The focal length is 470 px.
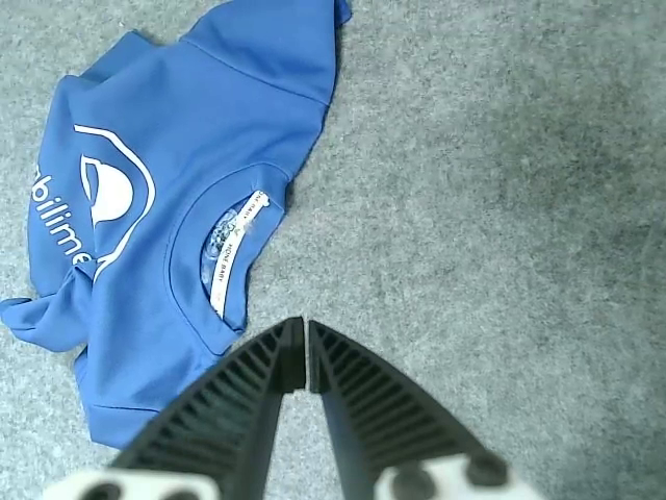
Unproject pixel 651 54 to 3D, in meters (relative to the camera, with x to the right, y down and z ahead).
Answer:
(0.168, -0.098, 0.242)

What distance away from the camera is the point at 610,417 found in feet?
0.848

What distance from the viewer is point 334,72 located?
0.884 feet

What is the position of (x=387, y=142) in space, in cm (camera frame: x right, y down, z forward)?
(3.6, -5.8, 26.7)

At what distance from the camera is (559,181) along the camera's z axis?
254 millimetres

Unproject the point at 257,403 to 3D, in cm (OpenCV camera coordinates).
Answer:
(-1.3, 3.2, 9.7)

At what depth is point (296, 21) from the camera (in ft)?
0.878

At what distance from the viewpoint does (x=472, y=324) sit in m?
0.266

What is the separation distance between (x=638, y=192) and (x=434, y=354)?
0.137 meters

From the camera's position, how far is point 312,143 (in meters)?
0.272

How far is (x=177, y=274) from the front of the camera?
0.913 feet

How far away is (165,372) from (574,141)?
0.846ft

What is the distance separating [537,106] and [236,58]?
168 mm

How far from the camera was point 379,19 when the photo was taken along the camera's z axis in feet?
0.864

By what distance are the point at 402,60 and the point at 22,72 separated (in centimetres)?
25.6

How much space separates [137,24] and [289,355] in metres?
0.275

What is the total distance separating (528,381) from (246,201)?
0.189 metres

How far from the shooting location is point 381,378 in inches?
4.10
